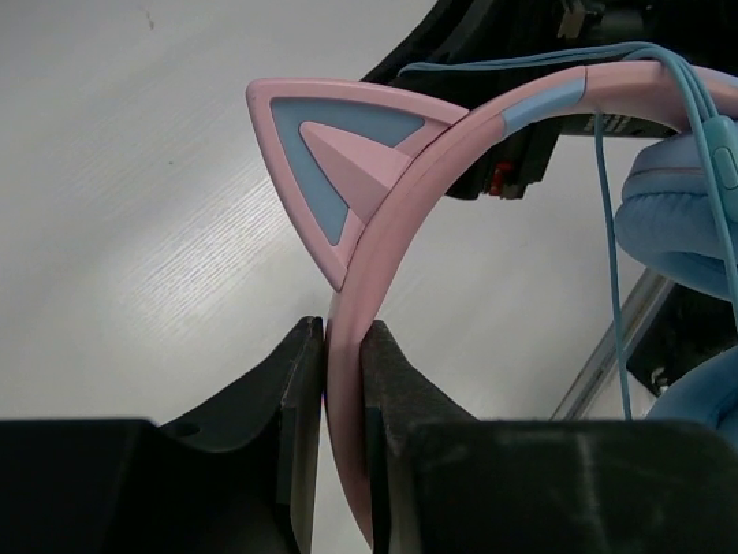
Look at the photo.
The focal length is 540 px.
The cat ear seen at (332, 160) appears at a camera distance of 120 mm.
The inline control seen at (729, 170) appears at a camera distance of 120 mm.
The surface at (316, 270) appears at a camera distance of 452 mm.
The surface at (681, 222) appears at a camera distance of 132 mm.
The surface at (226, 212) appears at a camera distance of 445 mm.
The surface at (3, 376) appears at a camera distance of 367 mm.
